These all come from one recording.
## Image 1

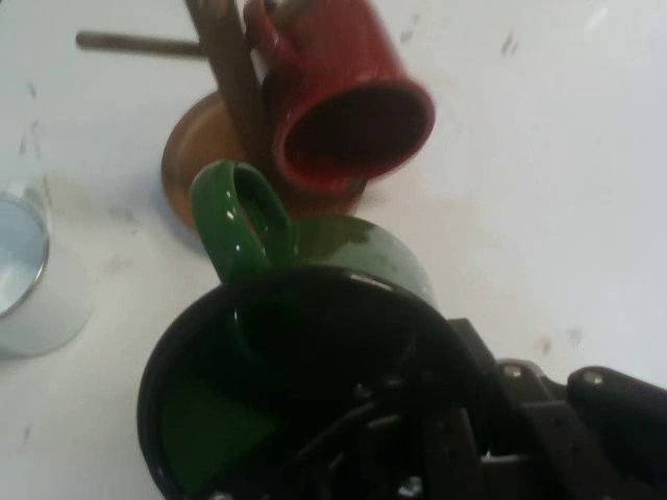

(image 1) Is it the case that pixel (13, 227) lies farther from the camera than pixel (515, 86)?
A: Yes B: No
B: No
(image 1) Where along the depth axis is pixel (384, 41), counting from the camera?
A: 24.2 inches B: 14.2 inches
B: 14.2 inches
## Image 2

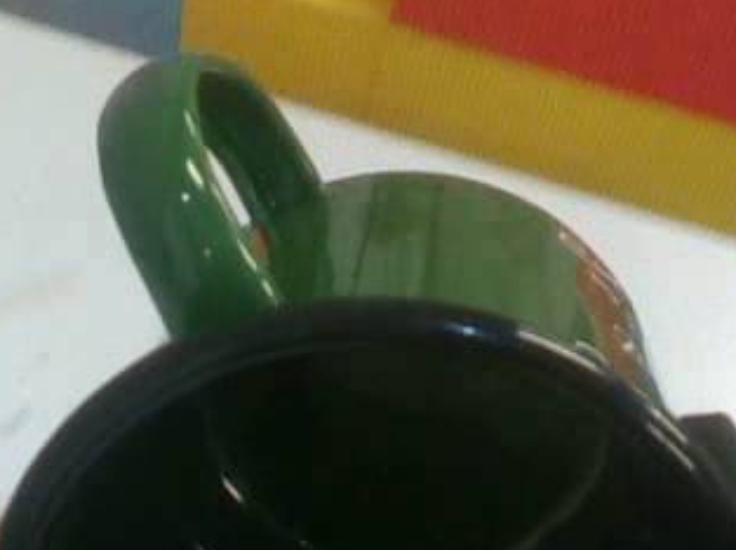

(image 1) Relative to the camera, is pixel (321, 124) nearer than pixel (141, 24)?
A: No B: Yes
B: Yes
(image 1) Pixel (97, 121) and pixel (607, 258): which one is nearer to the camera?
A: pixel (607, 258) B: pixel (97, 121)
A: pixel (607, 258)
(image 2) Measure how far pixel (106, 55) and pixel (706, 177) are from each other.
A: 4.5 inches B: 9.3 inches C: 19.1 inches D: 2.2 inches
C: 19.1 inches
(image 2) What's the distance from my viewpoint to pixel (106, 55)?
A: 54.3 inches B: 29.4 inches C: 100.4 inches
B: 29.4 inches
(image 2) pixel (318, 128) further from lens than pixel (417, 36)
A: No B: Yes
A: No
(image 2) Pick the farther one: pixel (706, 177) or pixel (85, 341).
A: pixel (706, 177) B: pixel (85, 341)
A: pixel (706, 177)
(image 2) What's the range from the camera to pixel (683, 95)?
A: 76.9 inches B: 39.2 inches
B: 39.2 inches
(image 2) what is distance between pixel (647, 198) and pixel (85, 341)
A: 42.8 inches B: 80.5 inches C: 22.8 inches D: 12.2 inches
C: 22.8 inches
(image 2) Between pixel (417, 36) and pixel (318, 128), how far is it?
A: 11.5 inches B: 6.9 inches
A: 11.5 inches
